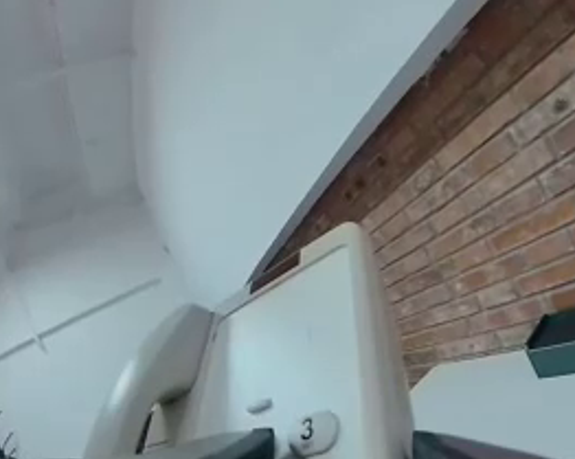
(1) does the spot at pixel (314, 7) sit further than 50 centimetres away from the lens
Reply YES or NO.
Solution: YES
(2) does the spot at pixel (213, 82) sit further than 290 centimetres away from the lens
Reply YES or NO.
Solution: NO
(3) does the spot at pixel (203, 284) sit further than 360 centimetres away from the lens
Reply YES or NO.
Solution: NO
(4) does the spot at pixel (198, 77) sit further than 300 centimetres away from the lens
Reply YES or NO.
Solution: NO
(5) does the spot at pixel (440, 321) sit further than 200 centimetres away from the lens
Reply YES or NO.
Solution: NO
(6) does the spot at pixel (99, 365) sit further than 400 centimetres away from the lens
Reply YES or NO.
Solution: NO
